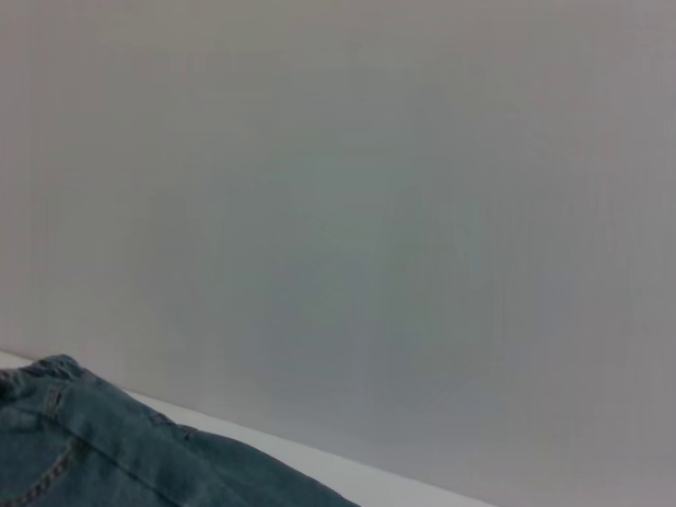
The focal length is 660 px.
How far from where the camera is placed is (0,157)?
2.303ft

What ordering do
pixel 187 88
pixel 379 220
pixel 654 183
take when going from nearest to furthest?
pixel 654 183 → pixel 379 220 → pixel 187 88

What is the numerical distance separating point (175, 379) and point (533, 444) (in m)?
0.335

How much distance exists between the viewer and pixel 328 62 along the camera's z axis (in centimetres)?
48.2

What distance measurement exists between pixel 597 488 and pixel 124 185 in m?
0.459

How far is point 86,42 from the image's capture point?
613mm

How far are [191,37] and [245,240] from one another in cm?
17.1

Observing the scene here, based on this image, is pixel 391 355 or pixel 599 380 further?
pixel 391 355

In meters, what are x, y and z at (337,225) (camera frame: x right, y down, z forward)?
(0.000, -0.021, 0.493)

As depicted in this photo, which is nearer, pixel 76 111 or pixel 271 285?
pixel 271 285

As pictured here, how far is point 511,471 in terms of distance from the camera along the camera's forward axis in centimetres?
44.8

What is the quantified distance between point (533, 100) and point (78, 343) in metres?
0.509

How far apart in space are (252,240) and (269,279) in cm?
3.5

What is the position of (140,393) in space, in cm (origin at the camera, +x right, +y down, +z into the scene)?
(-19.2, 13.6, 65.1)

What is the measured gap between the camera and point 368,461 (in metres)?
0.514

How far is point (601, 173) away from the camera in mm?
389

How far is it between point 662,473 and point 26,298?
2.026 ft

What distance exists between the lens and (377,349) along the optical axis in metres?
0.489

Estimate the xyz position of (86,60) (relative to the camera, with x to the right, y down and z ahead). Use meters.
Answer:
(-0.229, -0.176, 0.616)

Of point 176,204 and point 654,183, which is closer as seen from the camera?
point 654,183

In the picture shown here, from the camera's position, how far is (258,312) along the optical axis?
21.60 inches

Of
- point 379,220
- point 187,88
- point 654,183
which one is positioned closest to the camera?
point 654,183

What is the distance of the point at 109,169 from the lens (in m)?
0.620
